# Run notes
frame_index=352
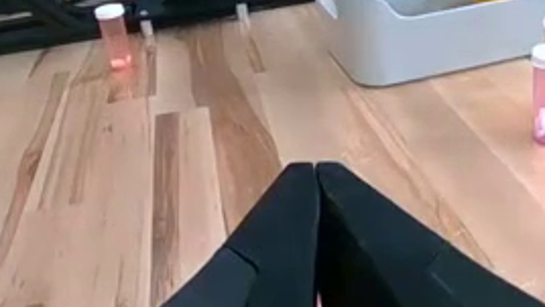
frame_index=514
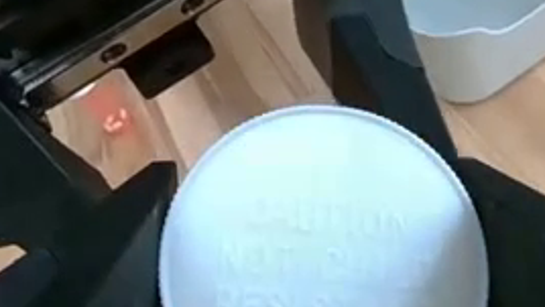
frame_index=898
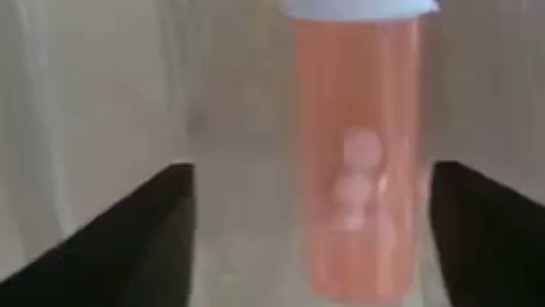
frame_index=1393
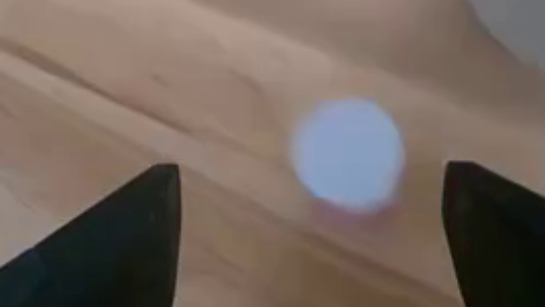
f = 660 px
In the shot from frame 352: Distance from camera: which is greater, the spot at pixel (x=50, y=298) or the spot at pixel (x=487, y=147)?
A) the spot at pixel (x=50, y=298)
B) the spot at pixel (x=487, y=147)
B) the spot at pixel (x=487, y=147)

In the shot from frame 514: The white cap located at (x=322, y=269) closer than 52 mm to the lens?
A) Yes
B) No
B) No

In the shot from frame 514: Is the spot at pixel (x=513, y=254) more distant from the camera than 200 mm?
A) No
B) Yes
A) No

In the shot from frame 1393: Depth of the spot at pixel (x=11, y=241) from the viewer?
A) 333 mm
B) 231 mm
B) 231 mm

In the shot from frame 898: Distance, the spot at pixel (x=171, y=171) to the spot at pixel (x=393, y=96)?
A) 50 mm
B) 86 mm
A) 50 mm

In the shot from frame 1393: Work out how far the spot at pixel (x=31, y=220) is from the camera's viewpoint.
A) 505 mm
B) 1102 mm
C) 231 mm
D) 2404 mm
C) 231 mm

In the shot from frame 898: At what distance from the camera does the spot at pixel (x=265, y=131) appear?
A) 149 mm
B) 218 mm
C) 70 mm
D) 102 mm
A) 149 mm

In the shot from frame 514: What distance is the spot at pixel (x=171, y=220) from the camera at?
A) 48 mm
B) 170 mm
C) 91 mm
C) 91 mm

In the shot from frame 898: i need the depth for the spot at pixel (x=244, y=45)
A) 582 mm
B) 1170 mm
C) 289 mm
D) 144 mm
D) 144 mm

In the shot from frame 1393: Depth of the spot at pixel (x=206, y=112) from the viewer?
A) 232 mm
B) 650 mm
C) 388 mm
A) 232 mm

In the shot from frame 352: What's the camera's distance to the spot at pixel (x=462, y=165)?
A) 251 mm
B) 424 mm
B) 424 mm

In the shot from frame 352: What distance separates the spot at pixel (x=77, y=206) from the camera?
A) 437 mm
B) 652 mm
A) 437 mm

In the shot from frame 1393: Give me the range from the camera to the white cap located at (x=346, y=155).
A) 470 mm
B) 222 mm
B) 222 mm

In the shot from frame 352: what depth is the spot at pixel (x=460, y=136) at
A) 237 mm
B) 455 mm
B) 455 mm

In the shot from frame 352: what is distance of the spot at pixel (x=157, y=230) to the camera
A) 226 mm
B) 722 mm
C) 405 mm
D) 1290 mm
C) 405 mm

